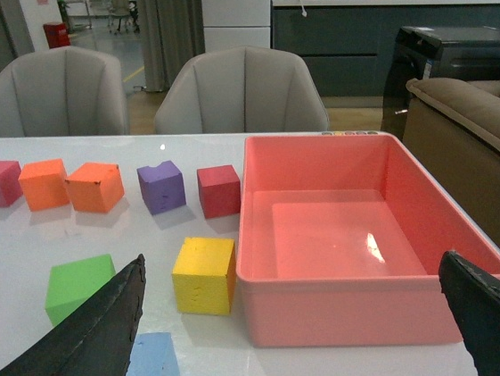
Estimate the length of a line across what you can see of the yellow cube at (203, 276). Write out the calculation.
Physical span ≈ 8.5 cm
Opposite edges: (202, 313), (205, 238)
Apparent span = √((205 − 202)² + (313 − 238)²) = 75 px
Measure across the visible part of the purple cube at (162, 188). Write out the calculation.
Physical span ≈ 7.5 cm
Opposite edges: (157, 166), (168, 210)
Apparent span = √((168 − 157)² + (210 − 166)²) = 45 px
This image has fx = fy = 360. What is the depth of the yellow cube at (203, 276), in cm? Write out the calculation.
Distance from the camera = focal length × physical span ÷ apparent span = 360 × 8.5 ÷ 75 = 40.8 cm
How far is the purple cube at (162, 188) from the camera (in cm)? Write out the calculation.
Distance from the camera = focal length × physical span ÷ apparent span = 360 × 7.5 ÷ 45 = 60.0 cm
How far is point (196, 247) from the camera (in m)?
0.412
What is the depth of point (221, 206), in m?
0.565
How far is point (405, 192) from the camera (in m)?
0.527
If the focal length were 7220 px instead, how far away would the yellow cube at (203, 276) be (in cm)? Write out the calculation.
Distance from the camera = focal length × physical span ÷ apparent span = 7220 × 8.5 ÷ 75 = 818.3 cm
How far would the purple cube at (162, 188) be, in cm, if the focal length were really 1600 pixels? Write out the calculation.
Distance from the camera = focal length × physical span ÷ apparent span = 1600 × 7.5 ÷ 45 = 266.7 cm
